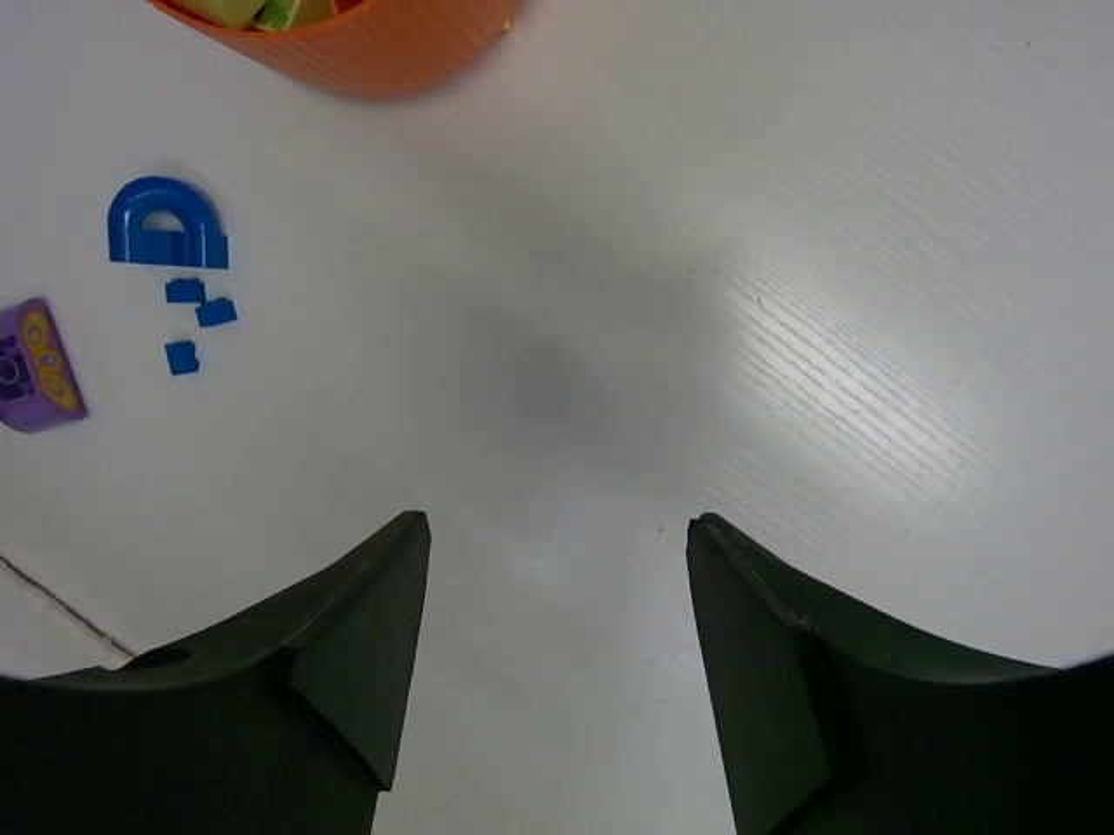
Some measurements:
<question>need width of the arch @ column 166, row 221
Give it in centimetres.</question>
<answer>about 4.9 centimetres</answer>
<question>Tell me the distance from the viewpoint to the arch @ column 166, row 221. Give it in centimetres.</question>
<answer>about 31.4 centimetres</answer>
